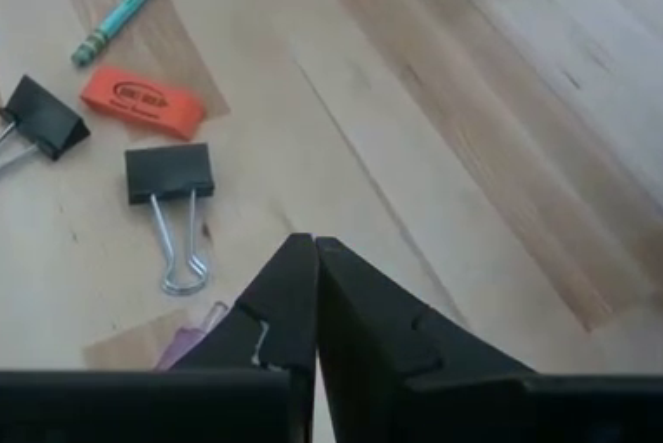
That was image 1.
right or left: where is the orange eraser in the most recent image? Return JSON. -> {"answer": "left"}
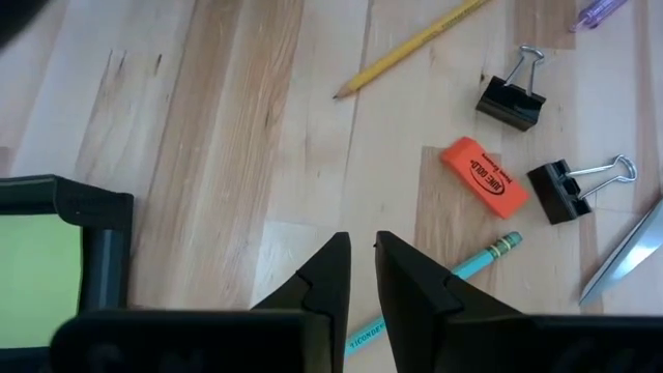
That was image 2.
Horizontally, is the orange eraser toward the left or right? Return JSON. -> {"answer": "right"}
